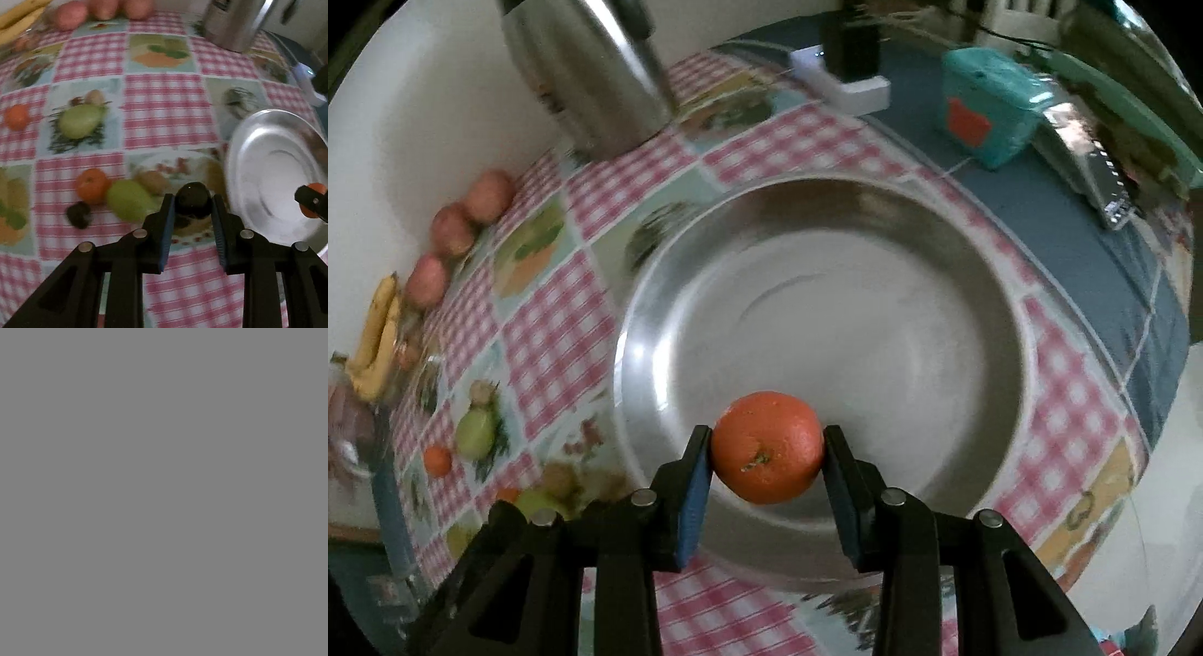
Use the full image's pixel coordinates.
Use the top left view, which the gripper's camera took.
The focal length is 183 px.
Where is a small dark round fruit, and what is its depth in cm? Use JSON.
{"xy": [192, 199], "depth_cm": 11.5}
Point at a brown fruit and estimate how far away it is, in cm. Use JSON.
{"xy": [153, 181], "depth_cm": 18.0}
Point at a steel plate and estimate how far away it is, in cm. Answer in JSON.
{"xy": [250, 132], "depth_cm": 24.3}
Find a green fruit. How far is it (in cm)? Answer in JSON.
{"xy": [128, 203], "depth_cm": 15.2}
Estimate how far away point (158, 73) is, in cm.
26.0
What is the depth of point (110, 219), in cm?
17.1
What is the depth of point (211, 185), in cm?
21.4
